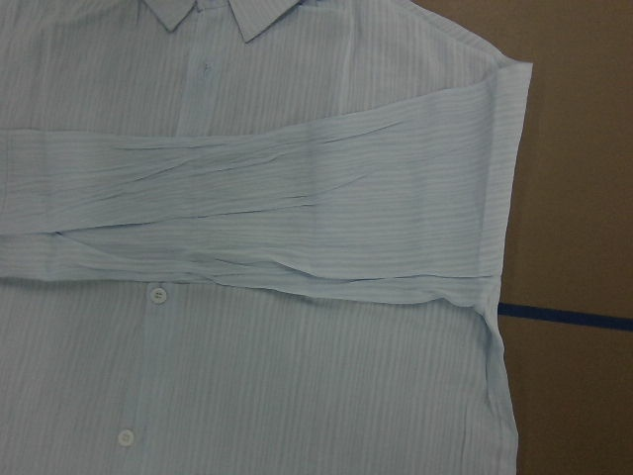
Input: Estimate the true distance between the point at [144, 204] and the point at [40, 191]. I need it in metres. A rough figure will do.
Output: 0.08 metres
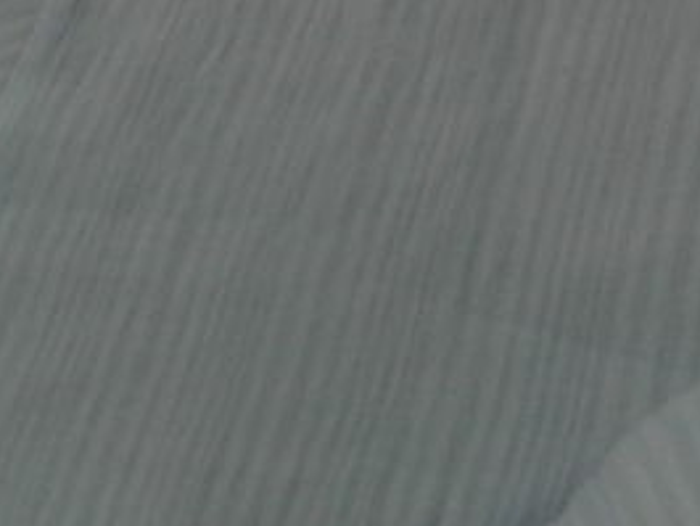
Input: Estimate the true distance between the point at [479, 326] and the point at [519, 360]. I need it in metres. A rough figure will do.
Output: 0.01 metres
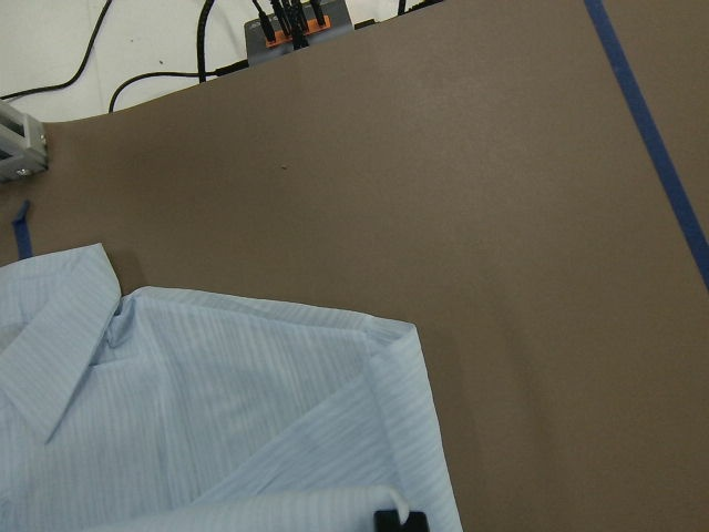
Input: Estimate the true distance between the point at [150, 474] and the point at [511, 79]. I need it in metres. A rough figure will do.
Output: 0.32 metres
